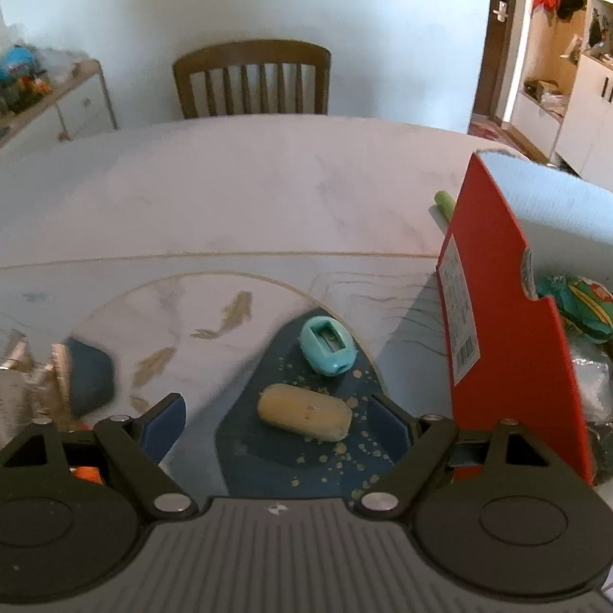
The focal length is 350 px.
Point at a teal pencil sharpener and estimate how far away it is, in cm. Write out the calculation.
Pixel: (328, 348)
Edge pixels: (309, 319), (345, 371)
Apparent size = √((345 - 309)² + (371 - 319)²) = 63 px
Physical size ≈ 3.8 cm
Depth = focal length · physical size / apparent size = 350 · 3.8 / 63 = 21.1 cm
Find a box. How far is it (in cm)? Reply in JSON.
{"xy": [485, 292], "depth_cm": 16.4}
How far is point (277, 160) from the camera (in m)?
0.364
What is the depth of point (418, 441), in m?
0.076
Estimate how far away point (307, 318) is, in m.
0.238
